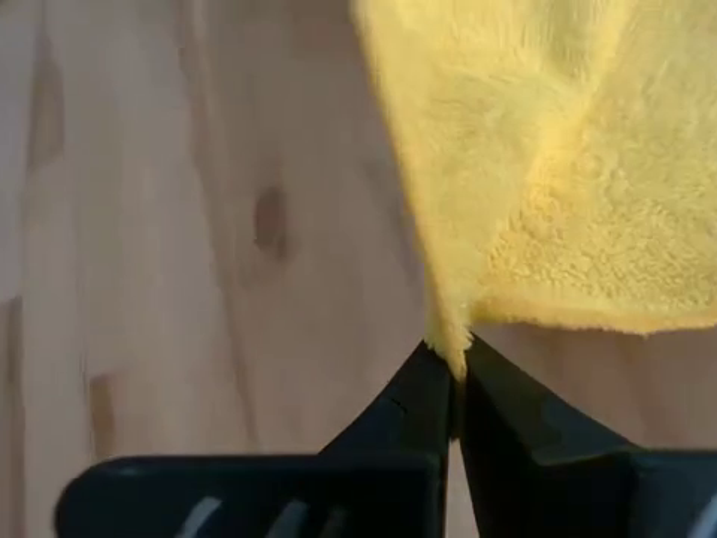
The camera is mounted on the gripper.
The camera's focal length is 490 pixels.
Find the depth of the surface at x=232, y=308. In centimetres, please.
20.9 centimetres.

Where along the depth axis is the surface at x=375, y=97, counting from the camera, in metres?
0.198 metres.

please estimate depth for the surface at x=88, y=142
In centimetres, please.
27.1 centimetres.

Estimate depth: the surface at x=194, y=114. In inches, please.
9.5 inches.

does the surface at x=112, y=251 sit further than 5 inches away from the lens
Yes.

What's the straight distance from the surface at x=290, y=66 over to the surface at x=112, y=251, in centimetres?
12.4 centimetres.

